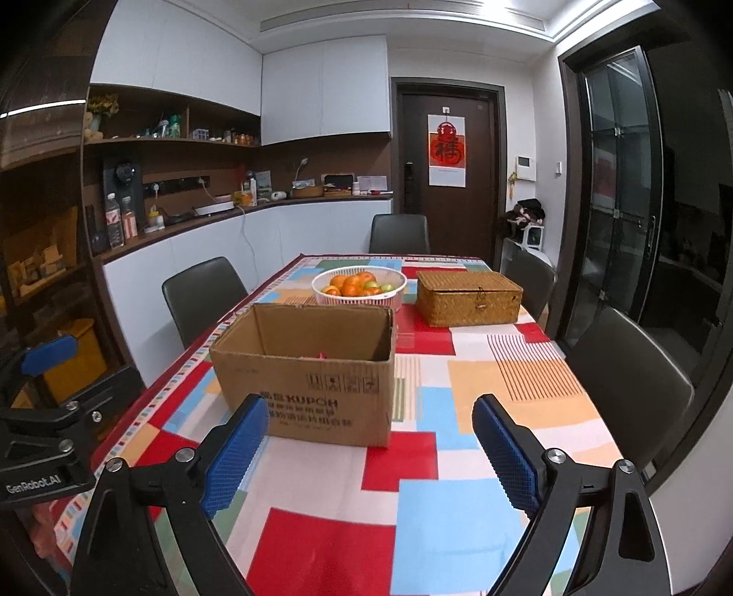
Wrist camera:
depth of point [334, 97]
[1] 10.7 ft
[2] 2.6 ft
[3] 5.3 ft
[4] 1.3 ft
[3]
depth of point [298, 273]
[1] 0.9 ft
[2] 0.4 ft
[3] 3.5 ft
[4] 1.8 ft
[3]
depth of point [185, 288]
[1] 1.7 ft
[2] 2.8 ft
[2]
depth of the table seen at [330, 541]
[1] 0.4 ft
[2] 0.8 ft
[2]
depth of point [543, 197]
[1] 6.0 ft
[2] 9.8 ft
[1]
